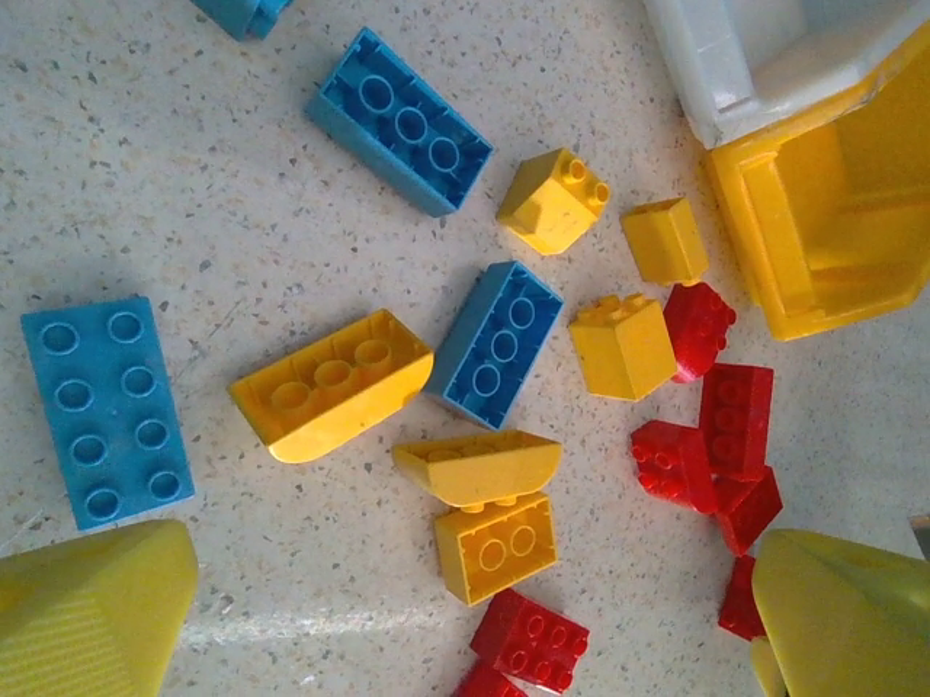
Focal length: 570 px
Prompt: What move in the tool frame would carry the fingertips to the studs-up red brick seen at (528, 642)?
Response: 2.5 centimetres right, then 15.5 centimetres down, then 9.5 centimetres forward

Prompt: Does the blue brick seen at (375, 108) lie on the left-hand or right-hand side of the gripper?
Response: left

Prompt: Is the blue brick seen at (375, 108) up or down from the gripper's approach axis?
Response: up

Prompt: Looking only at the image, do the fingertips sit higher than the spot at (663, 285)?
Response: no

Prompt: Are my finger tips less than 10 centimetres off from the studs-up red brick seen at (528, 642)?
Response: no

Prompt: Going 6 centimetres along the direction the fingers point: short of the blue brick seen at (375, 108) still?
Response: yes

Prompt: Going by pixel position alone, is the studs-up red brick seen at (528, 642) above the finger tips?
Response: no

